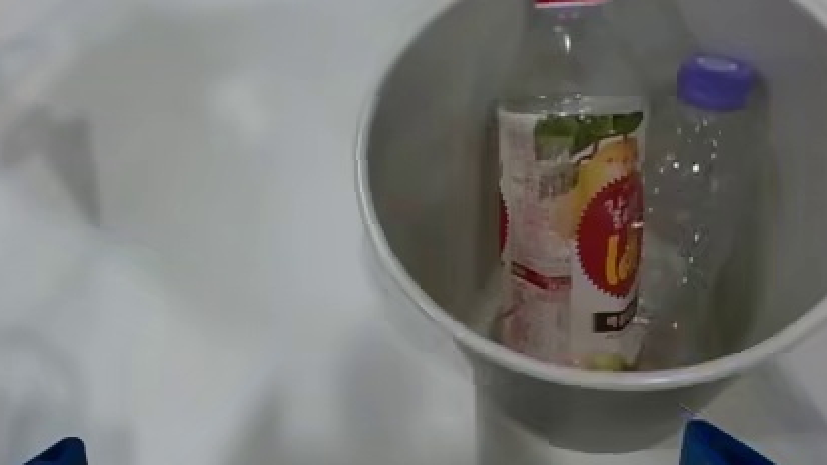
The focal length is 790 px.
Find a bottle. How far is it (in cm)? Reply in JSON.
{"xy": [569, 119], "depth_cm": 32.9}
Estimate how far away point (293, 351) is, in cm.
54.2
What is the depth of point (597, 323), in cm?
35.1
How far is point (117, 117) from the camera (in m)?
0.672
